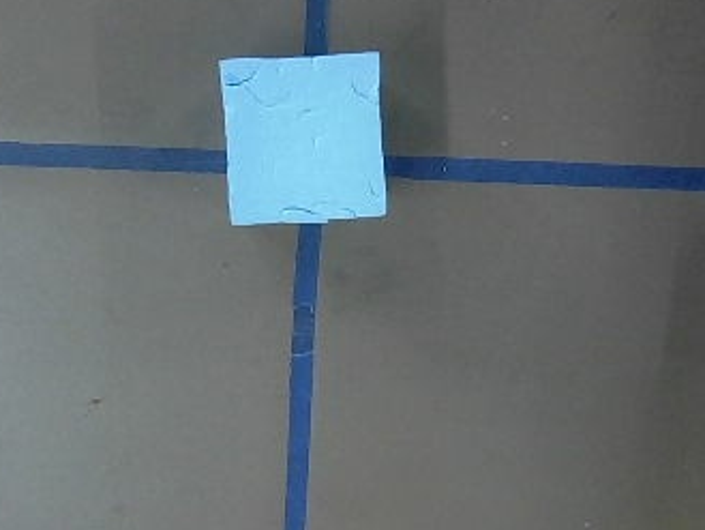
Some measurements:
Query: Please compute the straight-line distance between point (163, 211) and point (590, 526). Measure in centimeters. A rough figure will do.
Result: I get 25 centimeters.
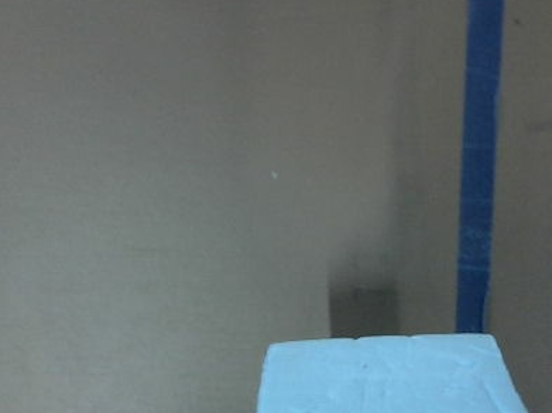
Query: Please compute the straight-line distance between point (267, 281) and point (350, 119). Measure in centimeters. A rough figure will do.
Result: I get 6 centimeters.
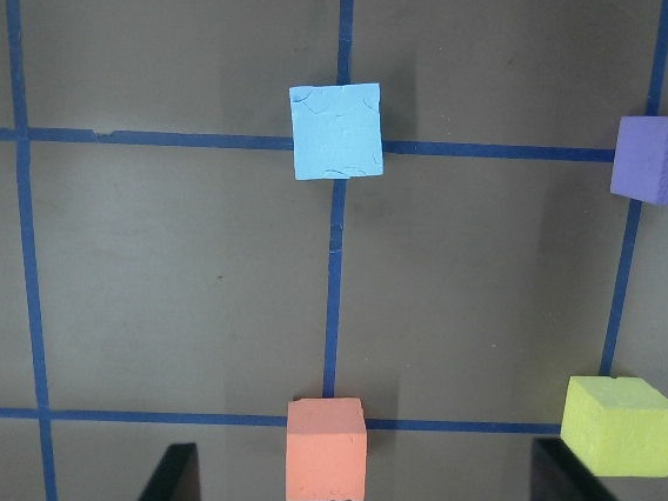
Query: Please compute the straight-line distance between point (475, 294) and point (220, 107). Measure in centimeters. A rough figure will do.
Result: I get 25 centimeters.
